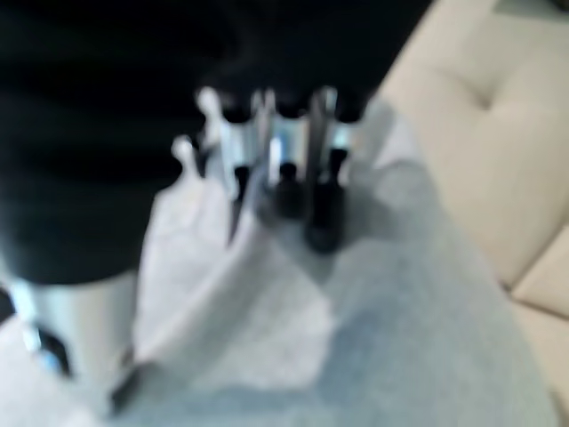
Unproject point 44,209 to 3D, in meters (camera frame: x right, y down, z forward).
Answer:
(-0.049, -0.004, 0.061)

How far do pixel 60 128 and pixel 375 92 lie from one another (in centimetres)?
8.0

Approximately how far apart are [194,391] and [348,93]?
121mm

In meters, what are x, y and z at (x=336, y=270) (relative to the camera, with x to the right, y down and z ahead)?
(0.030, 0.020, 0.128)

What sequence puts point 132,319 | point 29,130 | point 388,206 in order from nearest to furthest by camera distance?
point 29,130 → point 132,319 → point 388,206

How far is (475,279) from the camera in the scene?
0.125 metres

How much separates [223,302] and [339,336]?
5.0 cm

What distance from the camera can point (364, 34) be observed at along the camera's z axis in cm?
6.7

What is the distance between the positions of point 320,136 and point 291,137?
1.2cm

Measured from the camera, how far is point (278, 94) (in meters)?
0.081

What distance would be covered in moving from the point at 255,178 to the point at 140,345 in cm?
8.7

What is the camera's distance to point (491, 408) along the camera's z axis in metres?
0.102

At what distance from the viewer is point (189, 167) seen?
6.09 inches

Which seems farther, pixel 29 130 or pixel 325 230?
pixel 325 230

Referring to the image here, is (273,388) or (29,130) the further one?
(273,388)

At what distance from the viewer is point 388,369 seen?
110mm

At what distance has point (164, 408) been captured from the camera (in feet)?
0.357

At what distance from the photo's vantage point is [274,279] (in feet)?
0.409

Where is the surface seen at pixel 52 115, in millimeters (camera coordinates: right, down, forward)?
(-38, -19, 48)

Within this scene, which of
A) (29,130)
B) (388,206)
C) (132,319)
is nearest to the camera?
(29,130)

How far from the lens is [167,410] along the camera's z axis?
0.356 feet

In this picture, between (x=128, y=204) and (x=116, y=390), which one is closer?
(x=128, y=204)

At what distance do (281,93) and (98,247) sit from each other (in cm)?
6.2
